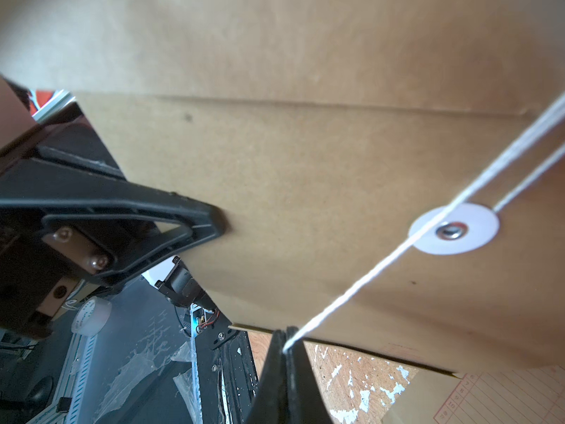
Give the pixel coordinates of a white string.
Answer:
(358, 283)

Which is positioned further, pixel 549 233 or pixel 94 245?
pixel 94 245

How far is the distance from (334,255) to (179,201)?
0.217 ft

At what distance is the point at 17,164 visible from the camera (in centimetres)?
9.3

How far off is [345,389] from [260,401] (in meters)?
0.350

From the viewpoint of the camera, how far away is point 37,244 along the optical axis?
0.103 metres

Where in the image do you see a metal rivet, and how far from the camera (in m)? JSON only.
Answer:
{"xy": [453, 229], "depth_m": 0.075}

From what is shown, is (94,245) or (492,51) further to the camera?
(94,245)

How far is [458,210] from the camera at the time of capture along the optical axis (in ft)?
0.228

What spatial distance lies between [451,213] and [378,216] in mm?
21

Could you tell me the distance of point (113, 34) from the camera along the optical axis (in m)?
0.046

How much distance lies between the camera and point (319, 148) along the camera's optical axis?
6.1 cm

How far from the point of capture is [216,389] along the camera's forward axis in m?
0.436

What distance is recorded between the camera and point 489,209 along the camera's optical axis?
2.66 inches

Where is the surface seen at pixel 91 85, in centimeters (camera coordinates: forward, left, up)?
(5.5, 4.5, 2.8)

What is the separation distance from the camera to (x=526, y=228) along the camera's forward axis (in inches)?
2.79

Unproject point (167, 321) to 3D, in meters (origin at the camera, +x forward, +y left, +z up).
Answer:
(0.593, 0.282, -0.249)

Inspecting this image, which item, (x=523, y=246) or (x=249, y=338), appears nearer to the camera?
(x=523, y=246)

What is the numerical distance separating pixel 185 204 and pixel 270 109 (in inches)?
2.15
